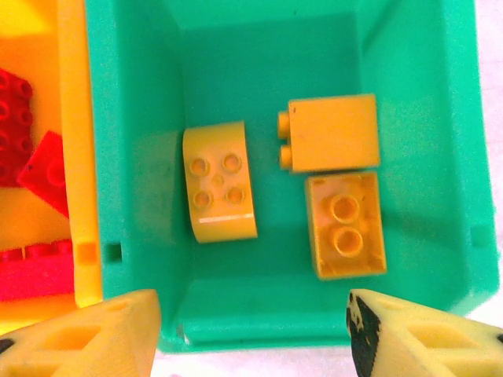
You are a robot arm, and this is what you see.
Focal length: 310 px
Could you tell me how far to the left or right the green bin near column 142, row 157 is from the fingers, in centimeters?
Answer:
Left 4.0 centimeters
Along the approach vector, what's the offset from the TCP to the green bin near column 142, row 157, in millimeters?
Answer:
37 millimeters
